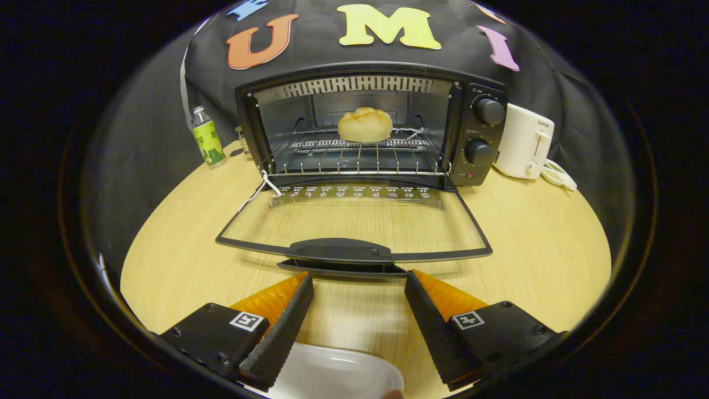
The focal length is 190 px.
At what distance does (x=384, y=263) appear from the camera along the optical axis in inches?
5.01

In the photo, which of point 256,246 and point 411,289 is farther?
point 256,246

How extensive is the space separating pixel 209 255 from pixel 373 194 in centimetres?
24.4

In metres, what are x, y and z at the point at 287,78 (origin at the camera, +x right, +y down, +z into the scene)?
(-0.073, -0.151, 0.152)

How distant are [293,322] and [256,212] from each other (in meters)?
0.20

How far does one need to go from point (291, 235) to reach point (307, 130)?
0.27 meters

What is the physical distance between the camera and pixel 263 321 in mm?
63

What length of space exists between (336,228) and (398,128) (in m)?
0.29

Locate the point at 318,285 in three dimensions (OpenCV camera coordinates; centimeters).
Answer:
(-3.4, 9.0, 15.4)

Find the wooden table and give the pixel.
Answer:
[532,252]

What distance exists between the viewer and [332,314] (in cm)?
13.0

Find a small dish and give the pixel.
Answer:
(558, 174)

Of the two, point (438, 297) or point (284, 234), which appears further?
point (284, 234)

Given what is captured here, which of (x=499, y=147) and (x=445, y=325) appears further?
(x=499, y=147)

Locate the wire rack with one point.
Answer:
(354, 154)

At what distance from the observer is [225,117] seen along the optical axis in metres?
0.54

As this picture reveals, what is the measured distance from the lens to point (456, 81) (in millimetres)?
136

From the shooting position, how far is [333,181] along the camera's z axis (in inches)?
10.24

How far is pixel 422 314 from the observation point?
0.09 metres

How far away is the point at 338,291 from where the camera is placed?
0.15 meters

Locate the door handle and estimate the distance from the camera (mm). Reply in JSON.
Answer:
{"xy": [340, 250], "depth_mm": 138}
